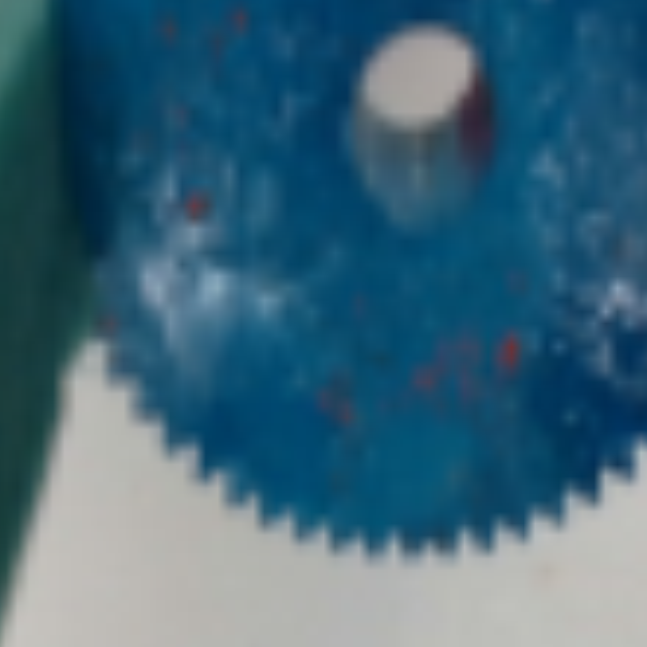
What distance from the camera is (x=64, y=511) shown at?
1.180 feet

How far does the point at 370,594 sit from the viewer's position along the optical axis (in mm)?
377

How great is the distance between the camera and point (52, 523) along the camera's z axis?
14.20 inches

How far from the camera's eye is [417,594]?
37.7 centimetres

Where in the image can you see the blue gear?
(382, 217)
